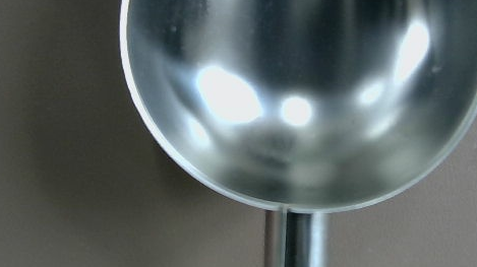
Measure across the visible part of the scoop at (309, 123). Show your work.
Physical size ≈ 8.8 cm
Opposite edges: (145, 123), (469, 123)
Size in the image = 469 - 145 = 324 px
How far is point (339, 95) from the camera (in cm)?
14.4
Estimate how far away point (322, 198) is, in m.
0.122
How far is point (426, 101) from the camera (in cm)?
13.8
